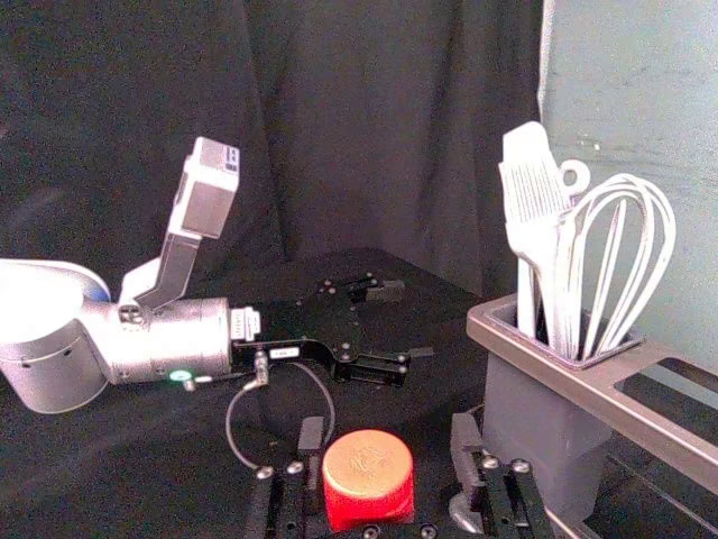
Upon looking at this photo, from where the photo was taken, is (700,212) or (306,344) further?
(700,212)

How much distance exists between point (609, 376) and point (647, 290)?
1.76 inches

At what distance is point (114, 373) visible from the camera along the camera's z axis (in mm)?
295

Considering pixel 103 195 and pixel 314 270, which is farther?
pixel 314 270

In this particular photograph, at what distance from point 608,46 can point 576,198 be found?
613 mm

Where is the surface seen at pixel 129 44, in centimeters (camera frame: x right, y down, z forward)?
(-31.2, -30.8, 59.6)

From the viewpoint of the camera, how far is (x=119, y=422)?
0.412 meters

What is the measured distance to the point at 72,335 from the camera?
0.918ft

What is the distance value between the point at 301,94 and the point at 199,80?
0.517 feet

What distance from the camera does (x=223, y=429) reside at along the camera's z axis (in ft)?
1.316

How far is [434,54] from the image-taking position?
743 millimetres

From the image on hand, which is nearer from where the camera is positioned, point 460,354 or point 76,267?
point 76,267

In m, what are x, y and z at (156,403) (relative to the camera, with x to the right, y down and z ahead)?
(-0.200, 0.132, 0.435)

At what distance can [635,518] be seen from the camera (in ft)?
1.006

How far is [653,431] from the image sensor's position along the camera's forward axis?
0.544 ft

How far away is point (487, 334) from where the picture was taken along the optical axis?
0.240 m

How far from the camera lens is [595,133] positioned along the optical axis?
733 mm

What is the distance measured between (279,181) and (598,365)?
0.632m

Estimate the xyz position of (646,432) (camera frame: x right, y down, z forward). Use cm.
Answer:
(11.1, 6.3, 16.8)

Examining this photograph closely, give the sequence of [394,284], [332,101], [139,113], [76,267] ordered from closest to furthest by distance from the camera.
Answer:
[76,267] < [394,284] < [139,113] < [332,101]

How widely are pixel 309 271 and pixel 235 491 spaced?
0.455m

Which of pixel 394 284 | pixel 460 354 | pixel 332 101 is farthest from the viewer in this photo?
pixel 332 101

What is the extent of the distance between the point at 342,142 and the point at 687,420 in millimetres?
607
